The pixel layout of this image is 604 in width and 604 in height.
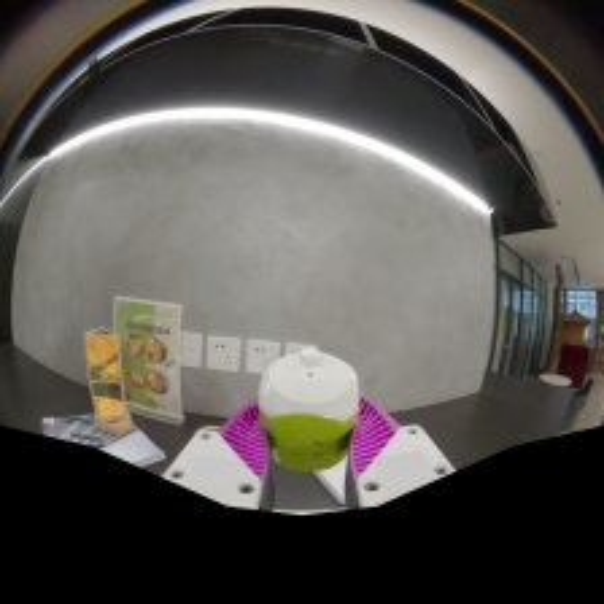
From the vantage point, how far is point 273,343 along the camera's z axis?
0.599 meters

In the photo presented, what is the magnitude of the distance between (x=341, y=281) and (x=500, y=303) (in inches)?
161.12

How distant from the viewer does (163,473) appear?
277 millimetres

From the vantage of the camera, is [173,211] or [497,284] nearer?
[173,211]

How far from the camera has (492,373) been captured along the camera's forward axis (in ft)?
3.593

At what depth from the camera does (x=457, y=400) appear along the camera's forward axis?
0.748 m

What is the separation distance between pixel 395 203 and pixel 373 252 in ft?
0.683

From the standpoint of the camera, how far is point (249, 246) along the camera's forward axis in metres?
0.590

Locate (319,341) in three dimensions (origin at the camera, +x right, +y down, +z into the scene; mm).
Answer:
(46, 107, 633)

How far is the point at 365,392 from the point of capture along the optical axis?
670mm

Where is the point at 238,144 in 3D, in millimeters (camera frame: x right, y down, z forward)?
(-194, -478, 581)

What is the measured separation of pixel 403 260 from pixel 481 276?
19.37 inches

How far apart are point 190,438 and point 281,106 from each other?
3.368ft

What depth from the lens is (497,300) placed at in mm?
2992

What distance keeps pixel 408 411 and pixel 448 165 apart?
3.304 ft

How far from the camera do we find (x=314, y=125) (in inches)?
25.11

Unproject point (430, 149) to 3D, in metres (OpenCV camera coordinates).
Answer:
(0.535, -0.636, 0.720)

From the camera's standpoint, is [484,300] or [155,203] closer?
[155,203]

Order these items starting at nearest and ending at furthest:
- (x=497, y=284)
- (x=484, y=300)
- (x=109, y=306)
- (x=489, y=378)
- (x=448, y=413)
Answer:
(x=109, y=306) < (x=448, y=413) < (x=484, y=300) < (x=489, y=378) < (x=497, y=284)

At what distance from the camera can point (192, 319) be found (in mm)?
553

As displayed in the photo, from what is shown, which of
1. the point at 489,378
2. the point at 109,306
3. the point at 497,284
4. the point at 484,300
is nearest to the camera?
the point at 109,306

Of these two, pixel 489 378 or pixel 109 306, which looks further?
pixel 489 378
